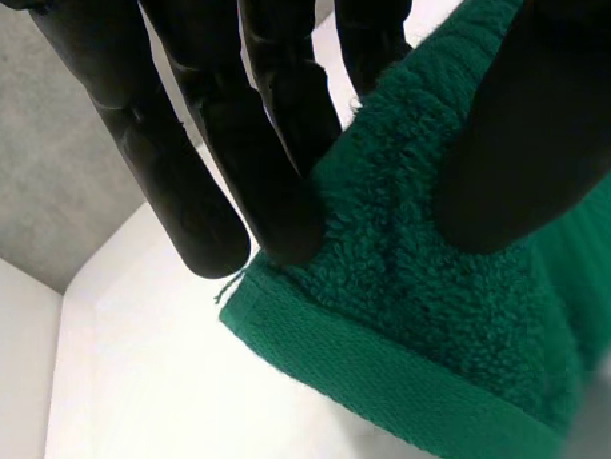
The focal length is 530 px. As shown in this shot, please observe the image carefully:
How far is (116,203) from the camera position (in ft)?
2.385

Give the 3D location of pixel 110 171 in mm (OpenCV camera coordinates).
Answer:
(-252, -74, 711)

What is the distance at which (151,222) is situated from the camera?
0.657m

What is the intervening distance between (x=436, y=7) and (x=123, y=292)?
0.429 metres

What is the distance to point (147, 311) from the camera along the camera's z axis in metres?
0.487

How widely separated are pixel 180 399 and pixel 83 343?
9.51 inches

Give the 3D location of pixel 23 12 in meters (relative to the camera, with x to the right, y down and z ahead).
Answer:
(-0.310, -0.238, 0.625)

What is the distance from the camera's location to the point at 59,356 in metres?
0.577

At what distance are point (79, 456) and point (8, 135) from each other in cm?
42.3

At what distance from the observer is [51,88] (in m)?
0.659

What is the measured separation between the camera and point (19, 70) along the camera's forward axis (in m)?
0.642

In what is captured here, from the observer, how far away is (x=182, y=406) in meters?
0.349

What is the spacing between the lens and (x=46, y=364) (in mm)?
561

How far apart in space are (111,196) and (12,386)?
0.293 m

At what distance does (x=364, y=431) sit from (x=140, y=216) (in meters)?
0.536

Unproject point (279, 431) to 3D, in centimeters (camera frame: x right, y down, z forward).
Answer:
(-1.4, 10.7, 27.2)

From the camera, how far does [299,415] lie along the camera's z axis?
0.882ft
